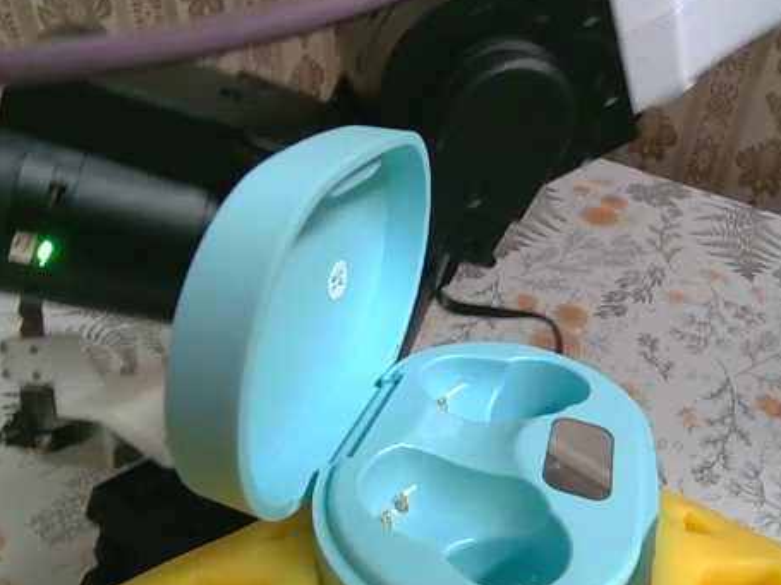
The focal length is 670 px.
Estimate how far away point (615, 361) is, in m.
0.512
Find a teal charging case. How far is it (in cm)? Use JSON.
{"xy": [476, 479], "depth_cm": 8.2}
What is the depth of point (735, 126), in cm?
76.6
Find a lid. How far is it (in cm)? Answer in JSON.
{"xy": [304, 273], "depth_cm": 8.5}
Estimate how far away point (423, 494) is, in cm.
8.3
